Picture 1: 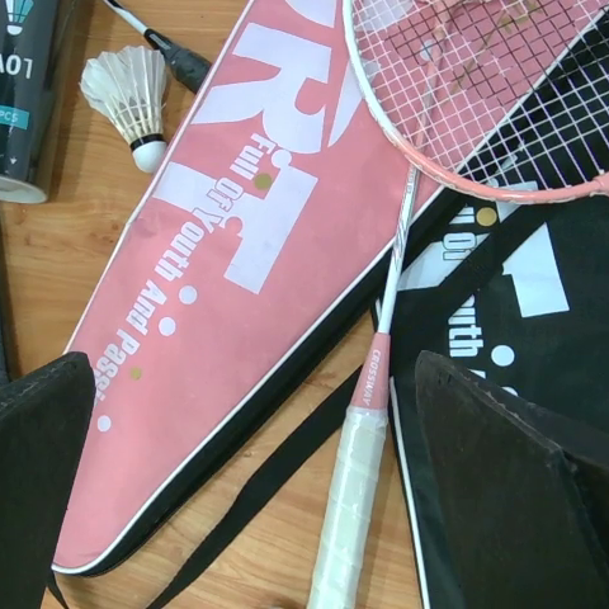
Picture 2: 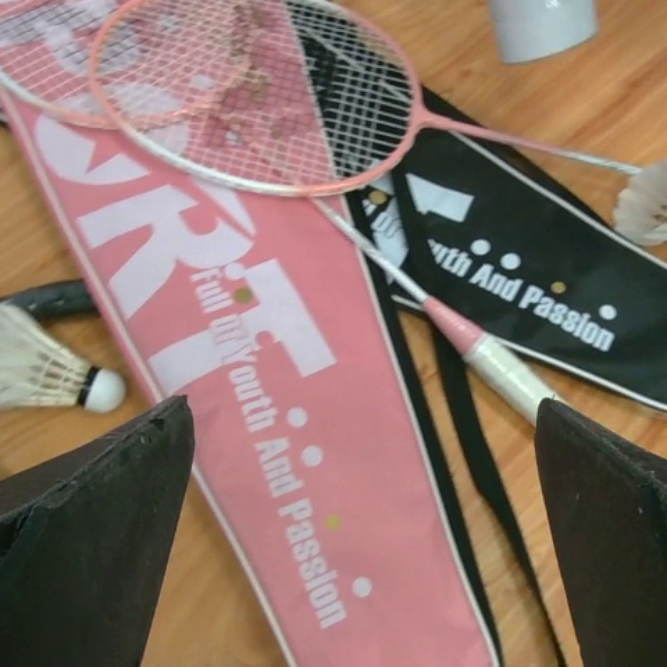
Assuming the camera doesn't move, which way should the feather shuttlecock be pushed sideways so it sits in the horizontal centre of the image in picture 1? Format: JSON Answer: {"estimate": "right"}
